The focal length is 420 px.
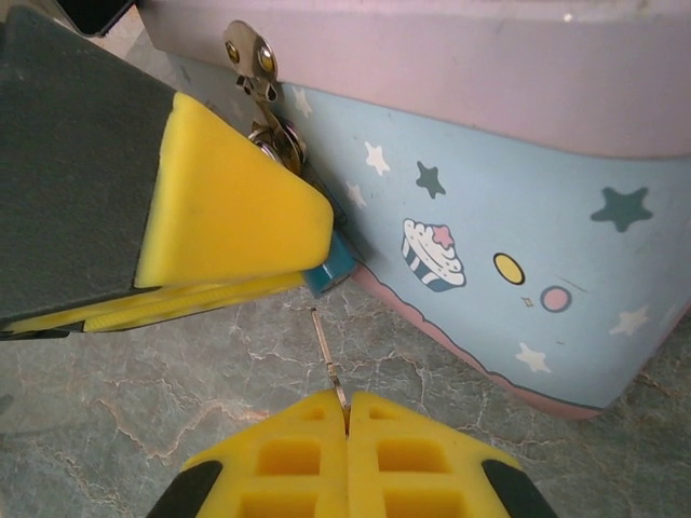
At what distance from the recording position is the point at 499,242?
71mm

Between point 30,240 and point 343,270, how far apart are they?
5.7cm

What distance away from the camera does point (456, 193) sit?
0.237ft

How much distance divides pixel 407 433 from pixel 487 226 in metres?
0.038

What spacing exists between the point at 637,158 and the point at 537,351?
0.040 metres

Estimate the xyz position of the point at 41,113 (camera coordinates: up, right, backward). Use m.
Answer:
(0.023, -0.051, -0.069)

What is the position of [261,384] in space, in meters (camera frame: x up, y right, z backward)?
(-0.065, -0.045, -0.213)

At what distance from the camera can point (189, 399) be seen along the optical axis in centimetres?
23.7

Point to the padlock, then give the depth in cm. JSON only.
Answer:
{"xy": [330, 266], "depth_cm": 9.4}

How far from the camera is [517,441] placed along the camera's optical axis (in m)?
0.142

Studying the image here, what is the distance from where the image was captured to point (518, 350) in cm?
8.1

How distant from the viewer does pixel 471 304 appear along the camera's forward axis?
0.278 feet

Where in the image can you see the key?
(325, 350)

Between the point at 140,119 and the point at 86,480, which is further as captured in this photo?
the point at 86,480

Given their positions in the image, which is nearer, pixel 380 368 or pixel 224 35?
pixel 224 35

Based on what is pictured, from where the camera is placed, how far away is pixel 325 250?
92mm

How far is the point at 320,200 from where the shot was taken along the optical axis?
0.298ft

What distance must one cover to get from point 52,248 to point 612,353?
3.68 inches

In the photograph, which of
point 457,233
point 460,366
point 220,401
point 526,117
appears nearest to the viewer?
point 526,117
